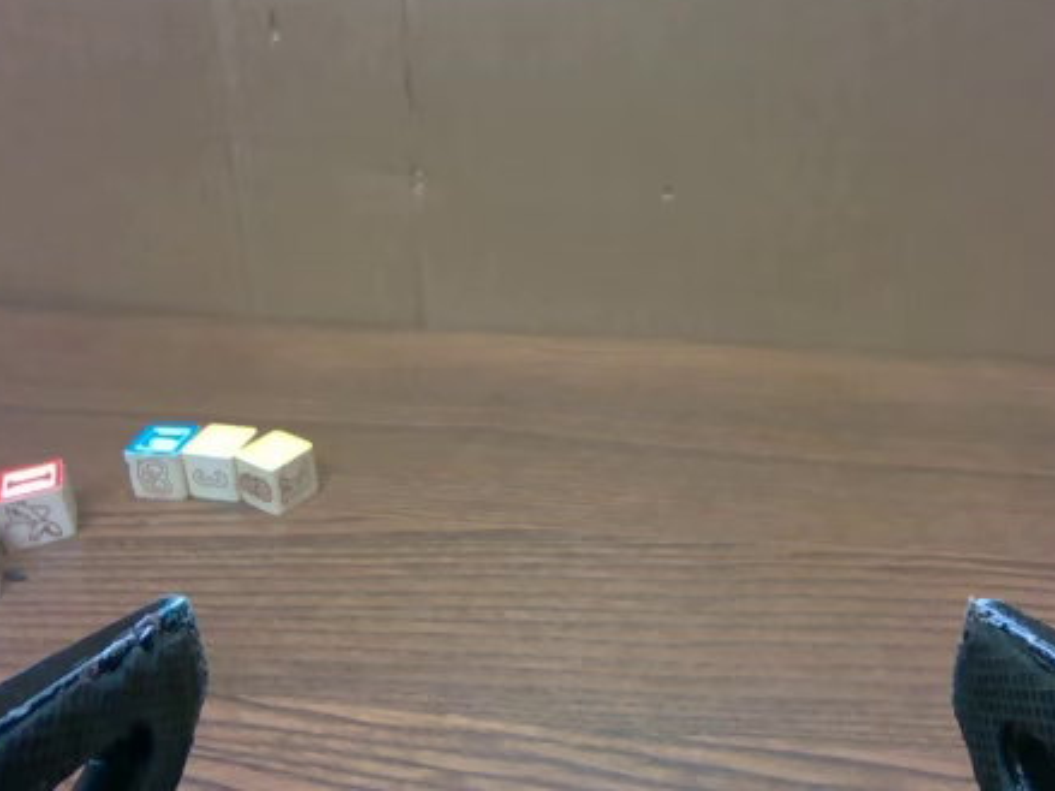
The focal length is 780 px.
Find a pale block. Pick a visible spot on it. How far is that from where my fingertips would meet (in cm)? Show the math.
Where the fingertips would meet: pixel (573, 641), depth: about 9.5 cm
Pale block: pixel (34, 510), depth: about 38.3 cm
Ahead = object depth - fingertip depth = 38.3 - 9.5 = 28.8 cm
Right of the fingertips: about -26.8 cm
Down from the fingertips: about 4.3 cm
Total distance = sqrt(ahead^2 + right^2 + down^2) = sqrt(28.8^2 + (-26.8)^2 + 4.3^2) = 39.6 cm
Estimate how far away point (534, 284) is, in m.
0.628
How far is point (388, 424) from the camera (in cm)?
50.4
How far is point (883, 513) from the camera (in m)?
0.425
